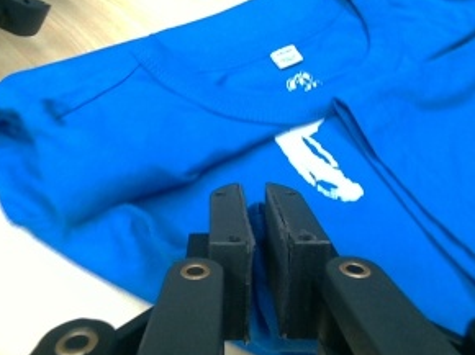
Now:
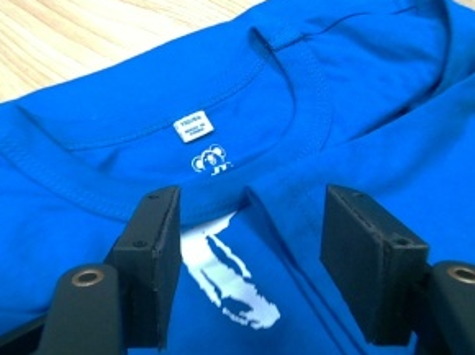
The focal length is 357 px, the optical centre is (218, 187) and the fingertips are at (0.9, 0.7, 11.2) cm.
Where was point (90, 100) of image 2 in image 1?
[205, 38]
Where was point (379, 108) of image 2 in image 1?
[443, 40]
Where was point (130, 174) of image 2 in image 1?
[241, 89]
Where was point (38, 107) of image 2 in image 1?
[167, 42]
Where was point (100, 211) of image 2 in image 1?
[222, 113]
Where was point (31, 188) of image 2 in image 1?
[170, 95]
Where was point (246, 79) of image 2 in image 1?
[328, 21]
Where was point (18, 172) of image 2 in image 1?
[159, 84]
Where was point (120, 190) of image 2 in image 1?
[235, 99]
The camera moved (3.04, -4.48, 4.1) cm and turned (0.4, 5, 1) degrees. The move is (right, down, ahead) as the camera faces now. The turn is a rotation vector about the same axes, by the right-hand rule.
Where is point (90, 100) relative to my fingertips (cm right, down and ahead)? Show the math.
In image 1: (205, 38)
Lens distortion: small
With the camera's turn undone = (205, 38) rotated by (-0.4, -5, -1) degrees = (171, 40)
Parallax in x = 171 - 90 = 81 px
Pixels from centre = 171 - 218 = -47 px
Depth = (focal length * move right - pixels from centre * move ahead) / parallax = (357 * 3.04 - (-47) * 4.1) / 81 = (1085.28 - (-192.7)) / 81 = 1277.98 / 81 = 15.8 cm
Right of the camera = (x - centre x) * depth / focal length = (90 - 218) * 15.8 / 357 = -5.7 cm
Down from the camera = (y - centre y) * depth / focal length = (100 - 187) * 15.8 / 357 = -3.9 cm
From the fingertips = (right, down, depth) - fingertips = (-5.7, -3.9, 15.8) - (0.9, 0.7, 11.2) = (-6.6, -4.6, 4.6) cm
Between the fingers? no
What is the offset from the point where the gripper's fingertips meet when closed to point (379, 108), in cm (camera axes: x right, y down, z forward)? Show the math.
In image 1: (443, 40)
Lens distortion: small
With the camera's turn undone = (443, 40) rotated by (-0.4, -5, -1) degrees = (399, 46)
Parallax in y = 46 - 108 = -62 px
Pixels from centre = 46 - 187 = -141 px
Depth = (focal length * move down - pixels from centre * move ahead) / parallax = (357 * (-4.48) - (-141) * 4.1) / (-62) = (-1599.36 - (-578.1)) / (-62) = -1021.26 / (-62) = 16.5 cm
Right of the camera = (x - centre x) * depth / focal length = (379 - 218) * 16.5 / 357 = 7.4 cm
Down from the camera = (y - centre y) * depth / focal length = (108 - 187) * 16.5 / 357 = -3.7 cm
From the fingertips = (right, down, depth) - fingertips = (7.4, -3.7, 16.5) - (0.9, 0.7, 11.2) = (6.5, -4.4, 5.3) cm
Between the fingers? no
